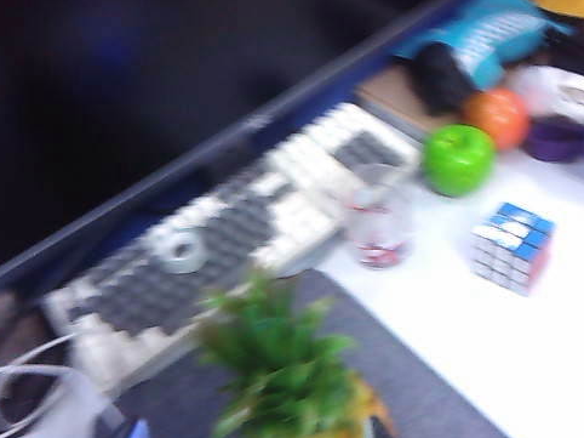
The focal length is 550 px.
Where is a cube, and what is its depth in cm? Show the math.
Location: (511, 240)
Edges: (473, 229), (545, 262)
Apparent size = sqrt((545 - 473)**2 + (262 - 229)**2) = 79 px
Physical size ~ 7.5 cm
Distance = focal length * physical size / apparent size = 550 * 7.5 / 79 = 52.2 cm
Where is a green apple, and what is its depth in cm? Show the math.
Location: (458, 153)
Edges: (423, 160), (493, 160)
Apparent size = 493 - 423 = 70 px
Physical size ~ 7.8 cm
Distance = focal length * physical size / apparent size = 550 * 7.8 / 70 = 61.3 cm
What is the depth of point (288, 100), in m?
0.555
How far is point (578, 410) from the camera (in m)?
0.468
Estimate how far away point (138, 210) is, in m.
0.686
